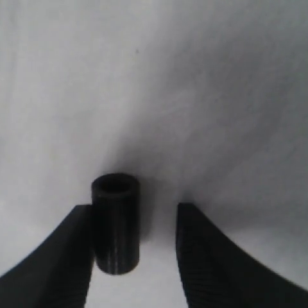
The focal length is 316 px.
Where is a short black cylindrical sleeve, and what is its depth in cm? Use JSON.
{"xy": [116, 224], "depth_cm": 11.4}
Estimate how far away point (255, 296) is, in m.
0.062
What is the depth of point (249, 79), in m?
0.109
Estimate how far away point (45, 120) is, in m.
0.130
